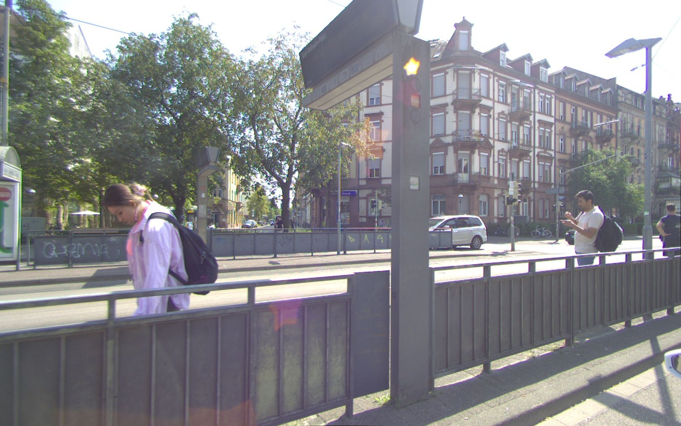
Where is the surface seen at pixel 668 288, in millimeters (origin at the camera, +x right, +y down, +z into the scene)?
(5050, 1085, 5416)

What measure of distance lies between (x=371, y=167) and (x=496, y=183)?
13.5 m

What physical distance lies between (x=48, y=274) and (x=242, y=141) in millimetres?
12417

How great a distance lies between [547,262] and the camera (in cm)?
1184

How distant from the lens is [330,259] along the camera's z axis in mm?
11223

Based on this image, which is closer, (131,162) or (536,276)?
(536,276)

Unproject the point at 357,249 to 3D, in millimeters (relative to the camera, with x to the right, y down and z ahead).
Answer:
(604, 1353, 14420)

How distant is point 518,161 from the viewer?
36324mm

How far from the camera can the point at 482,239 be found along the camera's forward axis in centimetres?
1850

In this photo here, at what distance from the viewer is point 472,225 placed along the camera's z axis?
18370 millimetres

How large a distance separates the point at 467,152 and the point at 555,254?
1927 cm

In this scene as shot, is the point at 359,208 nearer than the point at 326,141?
No

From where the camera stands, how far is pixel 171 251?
2268mm

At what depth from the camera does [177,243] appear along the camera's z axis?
2.28 meters

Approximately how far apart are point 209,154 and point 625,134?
56.4 metres

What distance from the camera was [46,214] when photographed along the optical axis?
31966mm

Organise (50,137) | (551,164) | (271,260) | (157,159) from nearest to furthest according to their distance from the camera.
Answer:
1. (271,260)
2. (157,159)
3. (50,137)
4. (551,164)

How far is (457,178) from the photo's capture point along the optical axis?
32.5 metres

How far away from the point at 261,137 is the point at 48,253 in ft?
42.3

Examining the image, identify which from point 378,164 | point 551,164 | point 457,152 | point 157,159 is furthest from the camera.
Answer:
point 551,164

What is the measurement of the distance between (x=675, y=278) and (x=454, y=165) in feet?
91.1

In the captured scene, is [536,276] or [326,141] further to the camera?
[326,141]

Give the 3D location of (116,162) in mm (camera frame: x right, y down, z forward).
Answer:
(-12047, -2738, 18583)
